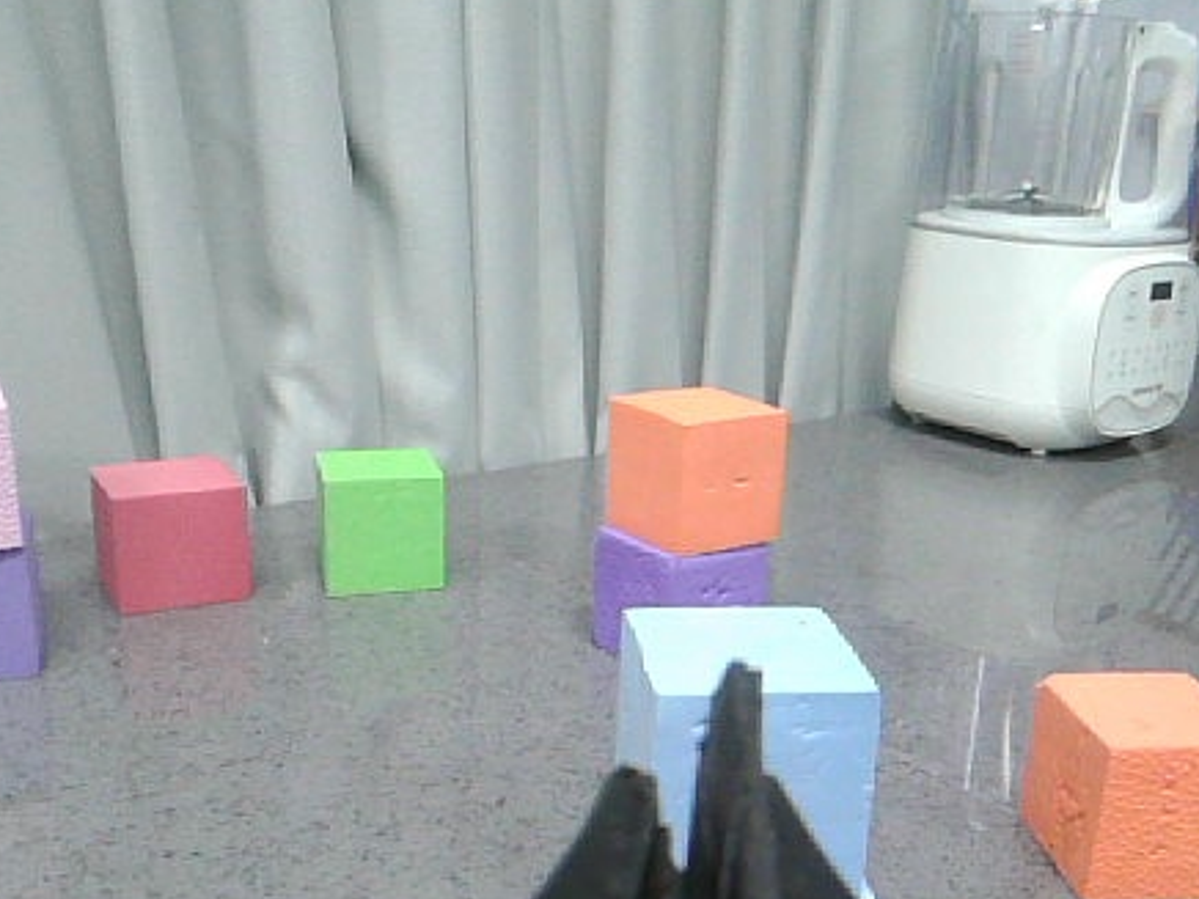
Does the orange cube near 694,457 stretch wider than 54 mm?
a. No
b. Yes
b
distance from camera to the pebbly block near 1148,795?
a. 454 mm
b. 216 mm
a
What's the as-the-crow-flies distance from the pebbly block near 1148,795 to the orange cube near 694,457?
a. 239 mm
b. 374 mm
a
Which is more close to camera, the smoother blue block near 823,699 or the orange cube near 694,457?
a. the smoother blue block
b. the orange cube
a
